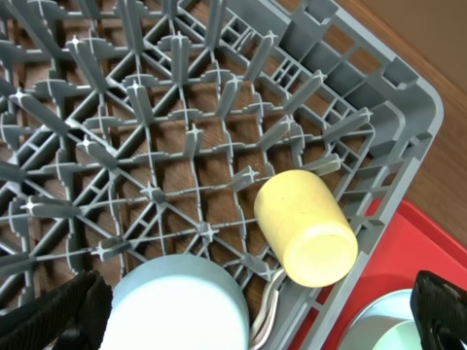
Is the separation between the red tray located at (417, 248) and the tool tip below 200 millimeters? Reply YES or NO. NO
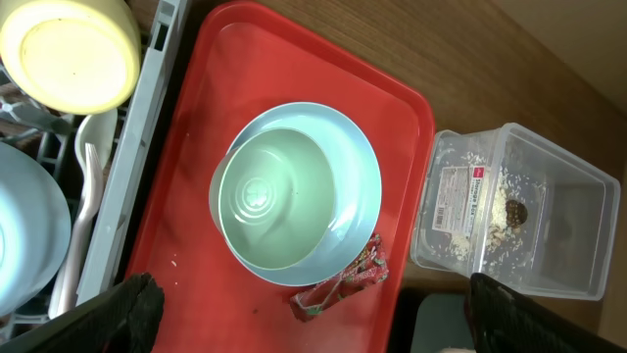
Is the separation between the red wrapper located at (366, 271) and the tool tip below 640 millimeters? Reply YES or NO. YES
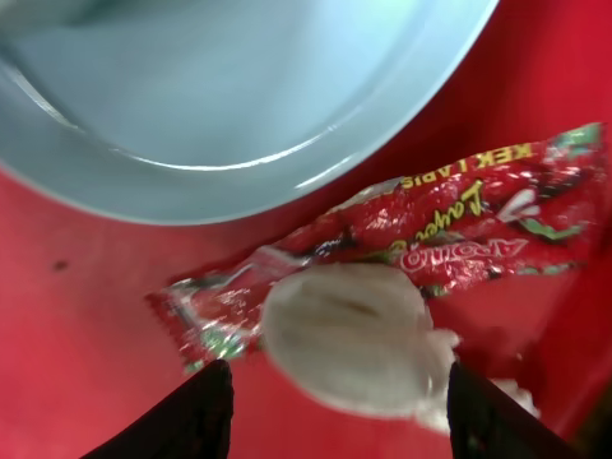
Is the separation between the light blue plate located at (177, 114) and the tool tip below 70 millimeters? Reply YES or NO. NO
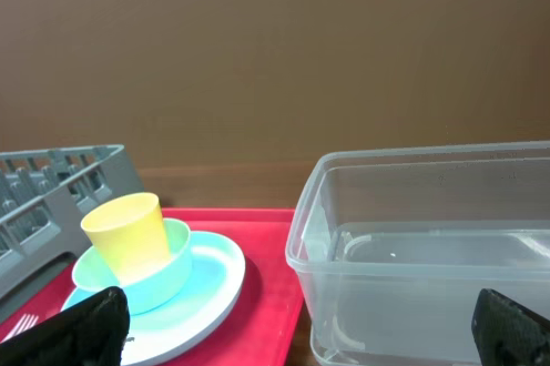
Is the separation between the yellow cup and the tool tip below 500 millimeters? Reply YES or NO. YES
